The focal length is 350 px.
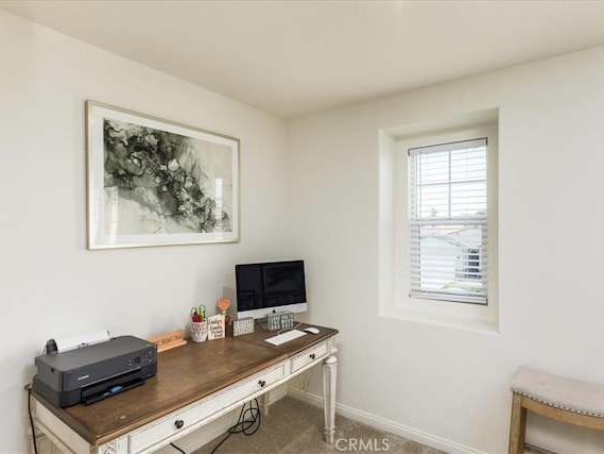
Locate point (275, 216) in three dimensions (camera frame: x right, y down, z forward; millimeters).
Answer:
(-219, -89, 2935)

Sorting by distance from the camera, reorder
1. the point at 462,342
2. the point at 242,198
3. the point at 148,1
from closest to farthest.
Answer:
the point at 148,1
the point at 462,342
the point at 242,198

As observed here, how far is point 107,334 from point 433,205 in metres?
2.17

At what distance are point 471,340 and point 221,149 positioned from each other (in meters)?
2.07

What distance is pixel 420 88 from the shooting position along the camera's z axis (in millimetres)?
2292

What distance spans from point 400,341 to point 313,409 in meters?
0.95

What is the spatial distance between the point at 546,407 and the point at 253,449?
67.4 inches

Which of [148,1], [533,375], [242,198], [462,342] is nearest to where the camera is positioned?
[148,1]

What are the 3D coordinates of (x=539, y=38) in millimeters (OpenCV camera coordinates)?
(1176, -928, 1667)

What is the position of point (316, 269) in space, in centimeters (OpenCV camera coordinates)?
(12, 35, 283)

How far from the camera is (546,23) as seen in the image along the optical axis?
155 cm

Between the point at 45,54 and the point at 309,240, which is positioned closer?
the point at 45,54

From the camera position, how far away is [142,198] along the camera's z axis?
2033 millimetres

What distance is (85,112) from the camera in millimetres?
1818

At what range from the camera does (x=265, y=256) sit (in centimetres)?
283

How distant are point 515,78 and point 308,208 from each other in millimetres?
1666

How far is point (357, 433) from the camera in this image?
7.84ft

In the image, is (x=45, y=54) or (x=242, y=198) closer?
(x=45, y=54)

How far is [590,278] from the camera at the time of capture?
1745 mm

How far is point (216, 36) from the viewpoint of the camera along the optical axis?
1734 mm

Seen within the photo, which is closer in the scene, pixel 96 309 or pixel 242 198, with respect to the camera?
pixel 96 309

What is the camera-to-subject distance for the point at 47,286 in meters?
1.69

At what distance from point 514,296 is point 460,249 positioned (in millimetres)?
501
